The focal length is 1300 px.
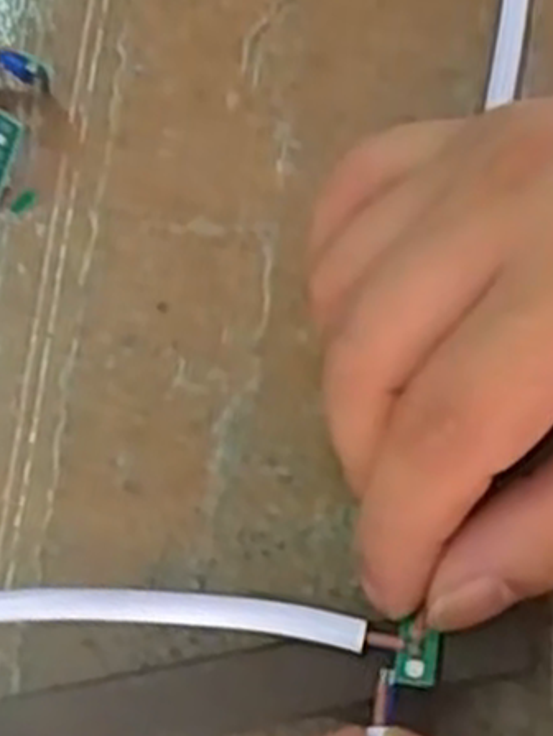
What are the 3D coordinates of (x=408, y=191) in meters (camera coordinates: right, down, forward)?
(0.027, -0.035, 0.262)

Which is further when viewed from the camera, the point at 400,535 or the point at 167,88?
the point at 167,88

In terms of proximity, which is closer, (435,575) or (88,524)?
(435,575)

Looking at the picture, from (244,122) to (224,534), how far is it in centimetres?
9.8

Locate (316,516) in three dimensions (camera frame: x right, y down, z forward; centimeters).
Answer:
(0.9, 3.2, 28.2)

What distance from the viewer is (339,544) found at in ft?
0.919

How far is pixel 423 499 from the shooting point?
0.233 m

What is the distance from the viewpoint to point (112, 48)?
31.3 centimetres

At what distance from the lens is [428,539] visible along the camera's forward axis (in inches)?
9.38

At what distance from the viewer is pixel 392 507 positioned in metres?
0.236

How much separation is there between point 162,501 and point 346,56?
0.115m

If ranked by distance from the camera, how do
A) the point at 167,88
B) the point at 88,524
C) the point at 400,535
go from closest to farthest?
the point at 400,535 → the point at 88,524 → the point at 167,88

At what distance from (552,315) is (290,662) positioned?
0.085m

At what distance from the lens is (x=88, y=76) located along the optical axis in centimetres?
31.1

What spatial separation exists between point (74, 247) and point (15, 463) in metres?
0.052

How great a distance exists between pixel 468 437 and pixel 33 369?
4.30 inches

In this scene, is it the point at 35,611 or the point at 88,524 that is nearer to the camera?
the point at 35,611

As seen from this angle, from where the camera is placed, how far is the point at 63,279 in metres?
0.297

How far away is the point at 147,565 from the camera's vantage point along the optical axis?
27.9cm

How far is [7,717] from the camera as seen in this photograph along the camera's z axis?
0.252 meters

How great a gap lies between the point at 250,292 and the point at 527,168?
8.2cm

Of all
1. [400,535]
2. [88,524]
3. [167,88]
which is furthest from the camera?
[167,88]

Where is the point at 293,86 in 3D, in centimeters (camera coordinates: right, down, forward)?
(0.4, -6.7, 31.1)
